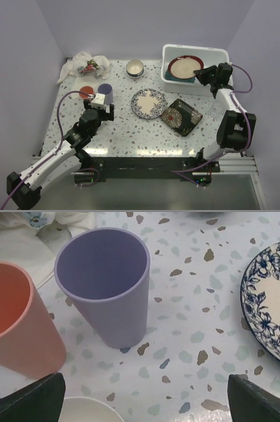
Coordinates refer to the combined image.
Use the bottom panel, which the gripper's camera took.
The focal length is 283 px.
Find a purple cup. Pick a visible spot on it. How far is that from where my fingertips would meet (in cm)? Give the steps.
Where the fingertips would meet: at (145, 381), depth ≈ 14.8 cm
Purple cup: at (106, 286), depth ≈ 32.8 cm
Forward = object depth - fingertip depth = 32.8 - 14.8 = 18.0 cm
Right of the fingertips ≈ -5.5 cm
Down from the fingertips ≈ -8.1 cm
Distance = sqrt(forward^2 + right^2 + down^2) = sqrt(18.0^2 + (-5.5)^2 + (-8.1)^2) = 20.5 cm
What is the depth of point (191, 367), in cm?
33.9
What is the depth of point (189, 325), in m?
0.365
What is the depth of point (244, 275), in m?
0.364
